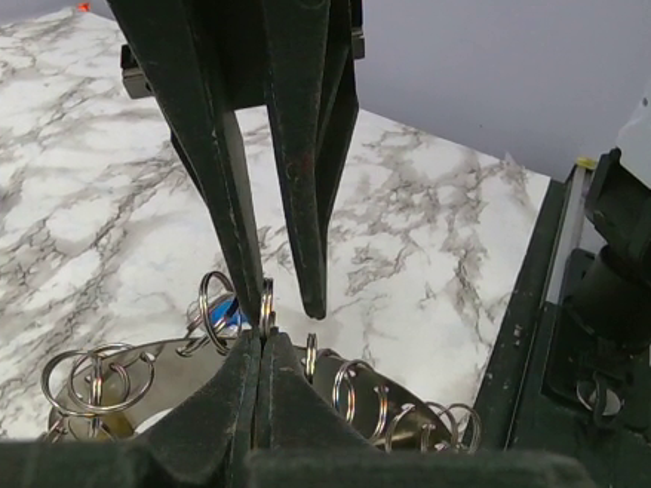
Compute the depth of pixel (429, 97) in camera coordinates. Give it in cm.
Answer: 74.8cm.
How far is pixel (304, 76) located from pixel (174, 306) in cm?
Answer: 30.1cm.
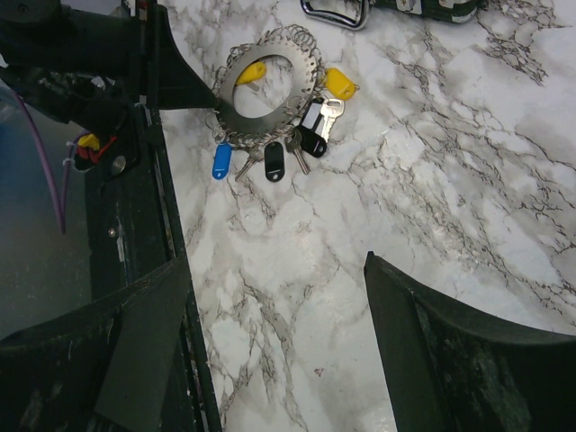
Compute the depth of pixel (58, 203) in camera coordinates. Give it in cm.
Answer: 53.4cm.
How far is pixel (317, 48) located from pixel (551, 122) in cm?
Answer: 25.2cm.
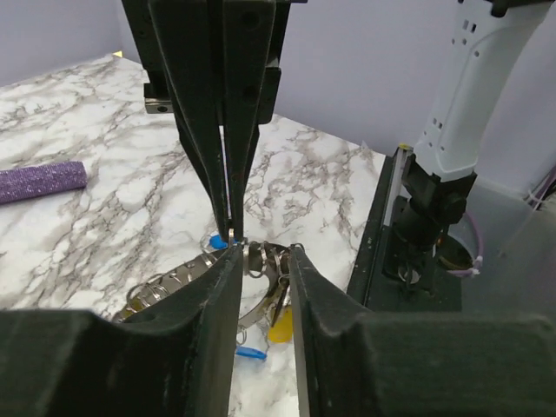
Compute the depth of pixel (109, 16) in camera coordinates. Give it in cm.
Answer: 80.4cm.
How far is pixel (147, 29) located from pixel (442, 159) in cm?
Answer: 36.4cm.
